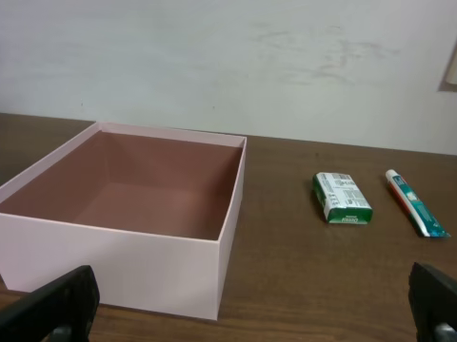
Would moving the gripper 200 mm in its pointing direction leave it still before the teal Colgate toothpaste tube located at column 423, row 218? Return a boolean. true
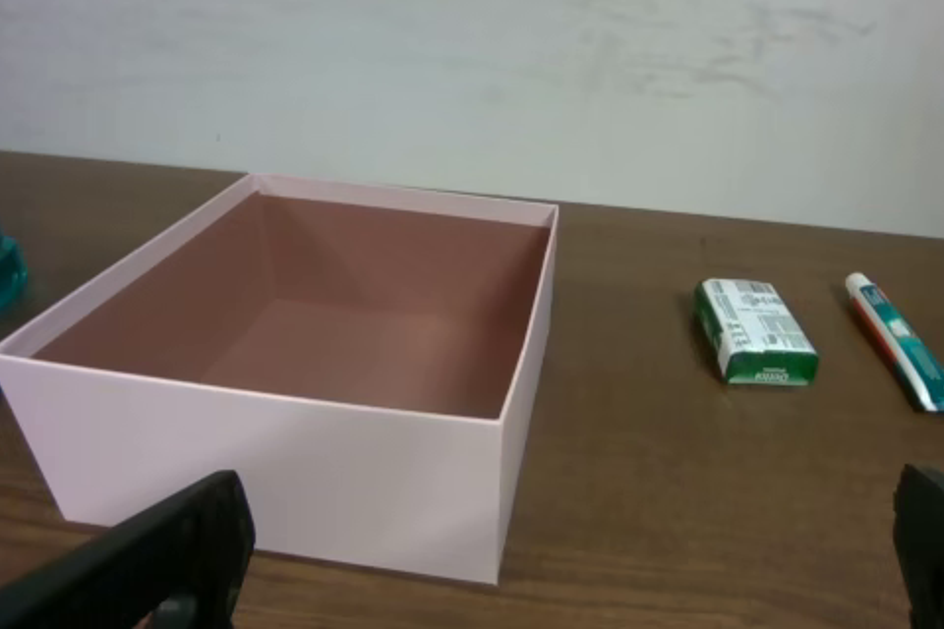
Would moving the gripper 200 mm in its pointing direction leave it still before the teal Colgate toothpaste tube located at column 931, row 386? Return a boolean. true
